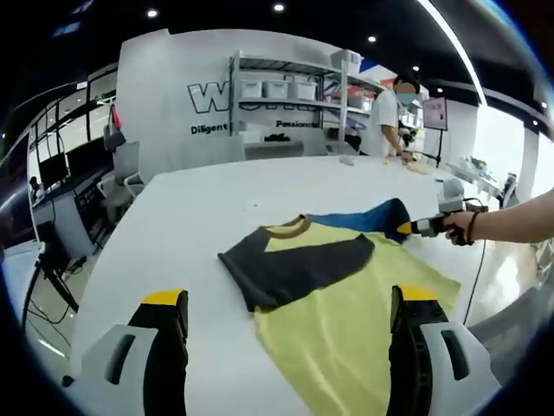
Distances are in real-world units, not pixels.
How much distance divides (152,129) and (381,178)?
2.67 metres

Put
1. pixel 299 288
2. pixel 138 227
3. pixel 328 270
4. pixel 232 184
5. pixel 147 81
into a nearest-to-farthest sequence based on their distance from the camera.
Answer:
pixel 299 288 < pixel 328 270 < pixel 138 227 < pixel 232 184 < pixel 147 81

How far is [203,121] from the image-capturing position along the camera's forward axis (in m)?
2.24

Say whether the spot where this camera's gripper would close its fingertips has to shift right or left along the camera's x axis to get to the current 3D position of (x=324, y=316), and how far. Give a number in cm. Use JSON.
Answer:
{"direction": "right", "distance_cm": 6.6}

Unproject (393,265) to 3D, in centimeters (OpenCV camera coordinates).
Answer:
(23.4, 12.0, 31.8)

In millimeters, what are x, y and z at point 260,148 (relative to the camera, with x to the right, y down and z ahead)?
(-251, -707, 2105)

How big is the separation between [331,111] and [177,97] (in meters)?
2.51

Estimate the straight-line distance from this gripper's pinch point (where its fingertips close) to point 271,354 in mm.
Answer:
150

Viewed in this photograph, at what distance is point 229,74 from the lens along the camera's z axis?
2.07 m

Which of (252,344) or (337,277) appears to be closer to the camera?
(252,344)

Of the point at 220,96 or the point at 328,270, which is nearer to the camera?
the point at 328,270

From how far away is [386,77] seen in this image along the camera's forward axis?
9.617 ft

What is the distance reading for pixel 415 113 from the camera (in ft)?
10.20

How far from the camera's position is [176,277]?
11.33 inches

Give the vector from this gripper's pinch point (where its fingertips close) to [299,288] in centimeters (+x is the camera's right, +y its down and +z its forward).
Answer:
(3.2, 8.1, 15.7)

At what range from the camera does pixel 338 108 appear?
8.645 feet

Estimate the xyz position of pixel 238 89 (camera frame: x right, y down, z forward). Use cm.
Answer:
(-48.5, -134.2, 173.6)

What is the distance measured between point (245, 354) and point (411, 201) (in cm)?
74.7

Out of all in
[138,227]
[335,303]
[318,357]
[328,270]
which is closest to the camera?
[318,357]

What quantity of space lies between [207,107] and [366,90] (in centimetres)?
299.1

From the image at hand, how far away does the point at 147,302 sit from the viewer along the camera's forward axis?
0.07 meters

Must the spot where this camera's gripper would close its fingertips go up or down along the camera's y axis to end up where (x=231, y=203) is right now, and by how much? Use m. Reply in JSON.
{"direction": "up", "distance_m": 0.066}

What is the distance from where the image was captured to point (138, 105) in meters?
1.61

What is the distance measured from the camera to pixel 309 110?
9.172ft

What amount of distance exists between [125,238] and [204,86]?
2.52m

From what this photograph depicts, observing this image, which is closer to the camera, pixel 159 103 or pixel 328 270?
pixel 328 270

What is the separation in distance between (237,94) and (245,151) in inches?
27.40
